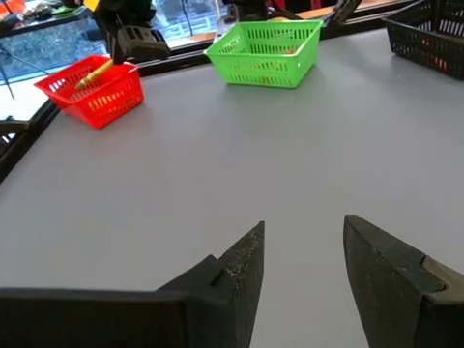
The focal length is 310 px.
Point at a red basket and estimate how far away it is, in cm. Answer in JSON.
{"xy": [97, 102], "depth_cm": 44.8}
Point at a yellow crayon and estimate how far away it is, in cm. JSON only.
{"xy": [103, 68], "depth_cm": 52.2}
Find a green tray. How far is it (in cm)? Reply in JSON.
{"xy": [262, 44], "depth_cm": 53.1}
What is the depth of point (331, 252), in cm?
25.2
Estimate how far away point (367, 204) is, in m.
0.280
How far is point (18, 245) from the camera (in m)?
0.321
